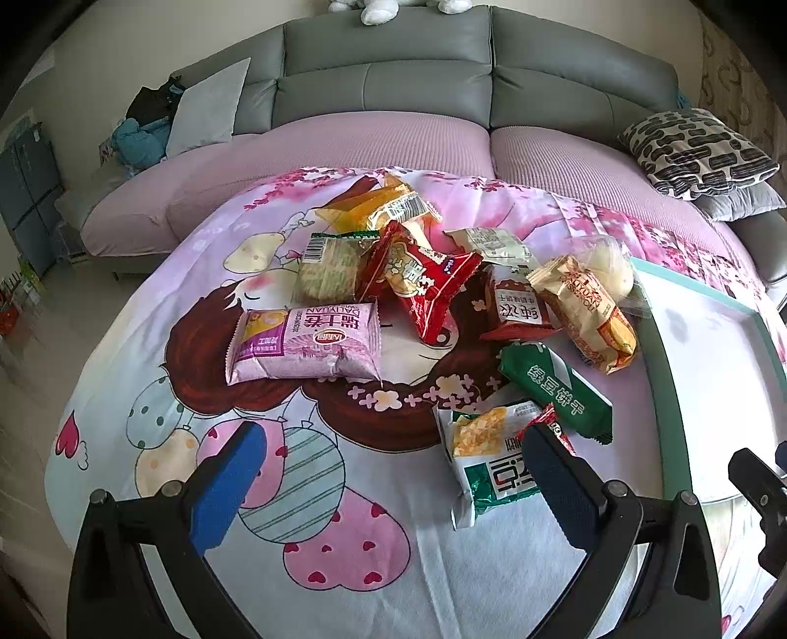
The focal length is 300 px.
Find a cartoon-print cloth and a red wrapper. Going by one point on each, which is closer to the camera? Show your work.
Cartoon-print cloth: pixel (343, 542), depth ≈ 13.1 cm
Red wrapper: pixel (424, 278), depth ≈ 20.0 cm
Depths: 13.1 < 20.0
Answer: cartoon-print cloth
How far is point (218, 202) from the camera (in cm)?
53.0
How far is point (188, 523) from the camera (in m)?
0.052
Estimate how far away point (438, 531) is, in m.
0.134
